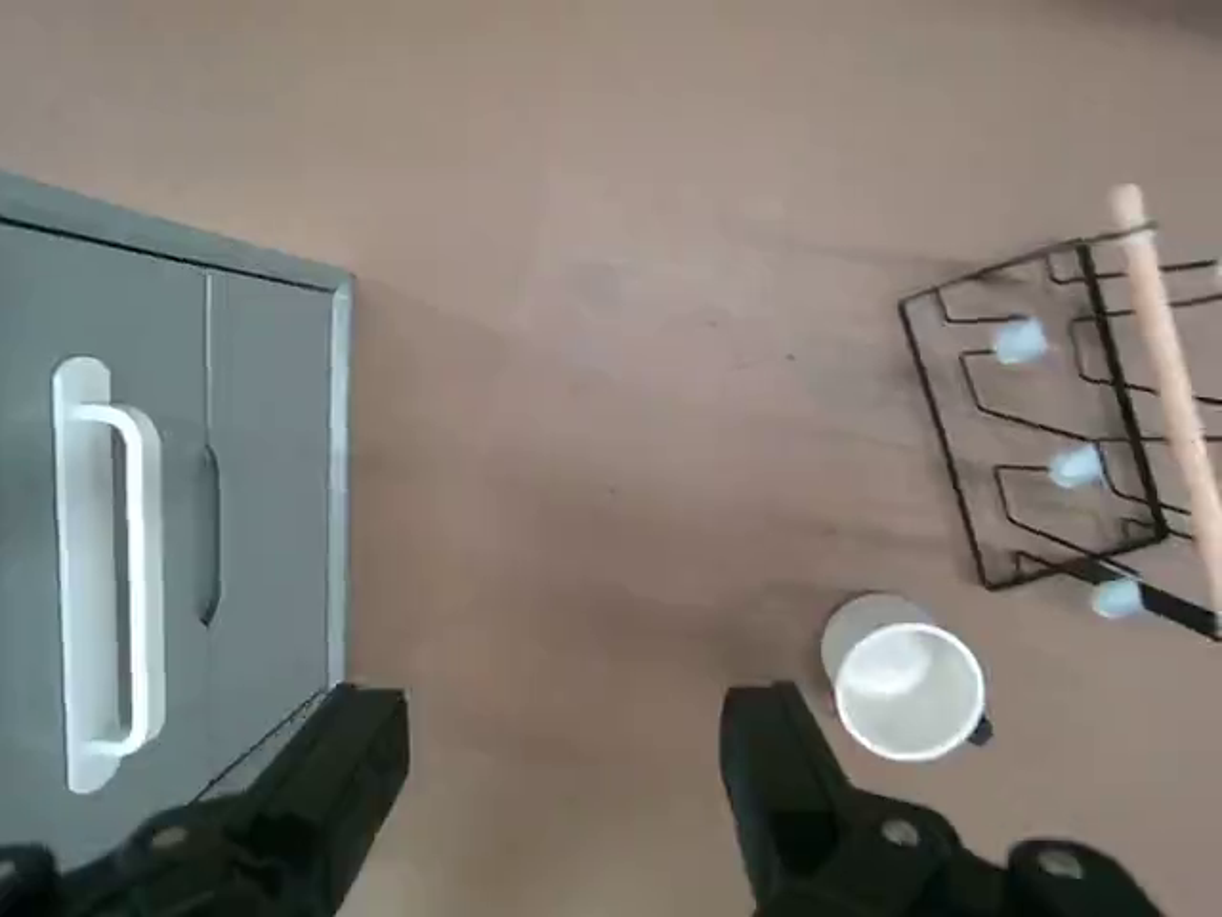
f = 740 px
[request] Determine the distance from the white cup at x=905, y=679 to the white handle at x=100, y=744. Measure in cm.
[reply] I'd say 51.2 cm.
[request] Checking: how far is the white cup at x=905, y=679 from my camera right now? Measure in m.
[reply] Estimated at 0.561 m.
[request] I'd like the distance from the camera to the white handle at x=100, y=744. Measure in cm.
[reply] 33.9 cm or so.
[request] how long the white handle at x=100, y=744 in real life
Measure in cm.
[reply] Maybe 18.4 cm.
